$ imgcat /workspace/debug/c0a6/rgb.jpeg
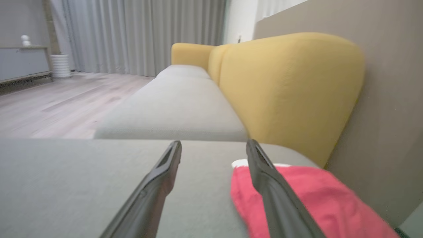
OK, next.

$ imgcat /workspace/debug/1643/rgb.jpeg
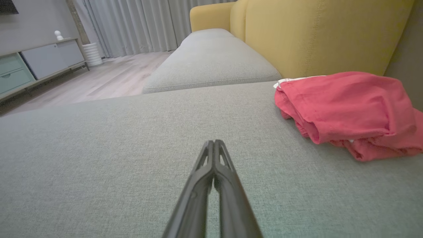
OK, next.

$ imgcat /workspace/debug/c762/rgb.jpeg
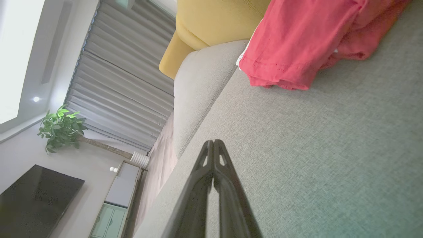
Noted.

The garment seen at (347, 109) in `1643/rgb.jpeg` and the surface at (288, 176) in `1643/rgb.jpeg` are 11cm apart.
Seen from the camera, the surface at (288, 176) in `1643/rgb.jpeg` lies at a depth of 18cm.
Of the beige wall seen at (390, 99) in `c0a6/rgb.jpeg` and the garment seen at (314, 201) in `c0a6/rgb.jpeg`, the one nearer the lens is the garment.
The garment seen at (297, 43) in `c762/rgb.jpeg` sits 15cm from the camera.
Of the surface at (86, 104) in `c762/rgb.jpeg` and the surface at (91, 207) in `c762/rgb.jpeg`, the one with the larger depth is the surface at (86, 104) in `c762/rgb.jpeg`.
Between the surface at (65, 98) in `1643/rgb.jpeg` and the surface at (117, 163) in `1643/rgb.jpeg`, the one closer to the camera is the surface at (117, 163) in `1643/rgb.jpeg`.
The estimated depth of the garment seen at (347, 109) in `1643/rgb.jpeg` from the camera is 19cm.
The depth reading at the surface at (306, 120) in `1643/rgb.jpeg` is 19cm.
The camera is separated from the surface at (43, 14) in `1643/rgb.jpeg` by 214cm.
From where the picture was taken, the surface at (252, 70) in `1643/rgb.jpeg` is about 61cm away.
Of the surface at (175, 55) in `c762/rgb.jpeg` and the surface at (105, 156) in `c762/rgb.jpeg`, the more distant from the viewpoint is the surface at (105, 156) in `c762/rgb.jpeg`.
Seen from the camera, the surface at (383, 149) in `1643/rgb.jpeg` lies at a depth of 18cm.
